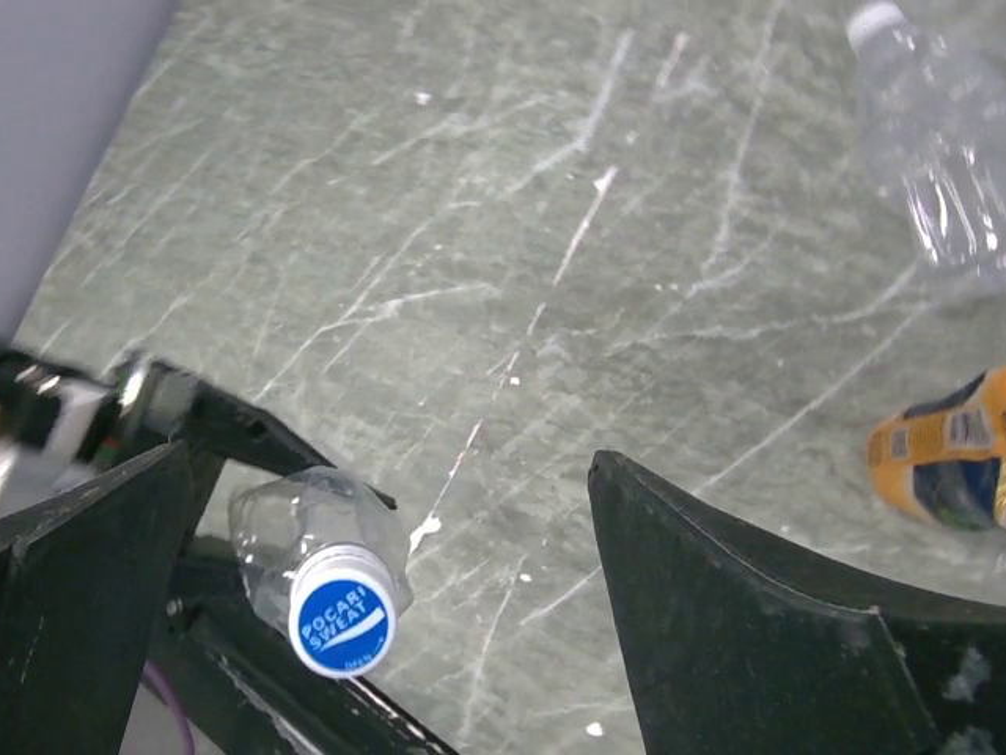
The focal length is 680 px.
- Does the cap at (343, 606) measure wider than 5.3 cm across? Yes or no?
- No.
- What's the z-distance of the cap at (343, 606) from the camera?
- 18.5 cm.
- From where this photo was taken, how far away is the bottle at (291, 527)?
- 24.8 cm.
